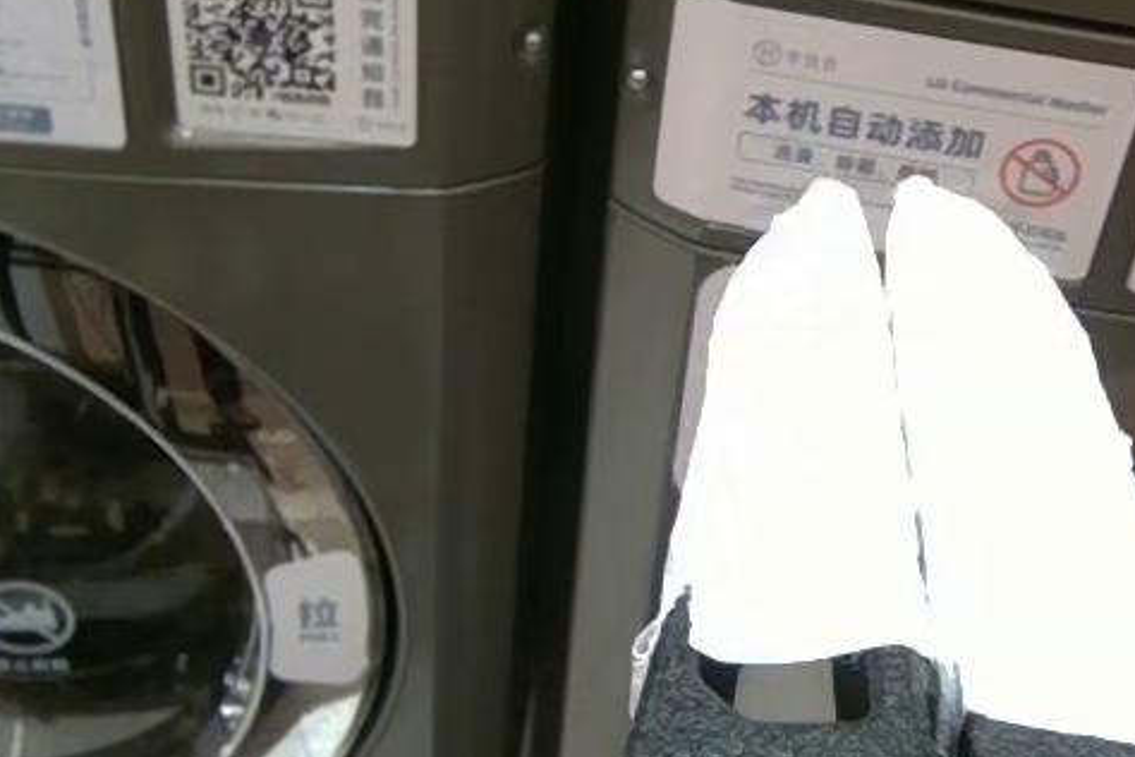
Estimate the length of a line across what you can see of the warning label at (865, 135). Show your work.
True size ≈ 19.0 cm
Edges: (665, 97), (1117, 183)
Size in the image = √((1117 − 665)² + (183 − 97)²) = 460 px
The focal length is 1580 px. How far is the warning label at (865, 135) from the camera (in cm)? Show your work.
Distance from the camera = focal length × true size ÷ size in the image = 1580 × 19.0 ÷ 460 = 65.3 cm
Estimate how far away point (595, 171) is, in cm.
73.0
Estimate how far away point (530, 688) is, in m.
0.963
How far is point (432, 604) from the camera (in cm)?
85.9
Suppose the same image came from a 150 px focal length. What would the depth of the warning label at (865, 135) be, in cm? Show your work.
Distance from the camera = focal length × true size ÷ size in the image = 150 × 19.0 ÷ 460 = 6.2 cm
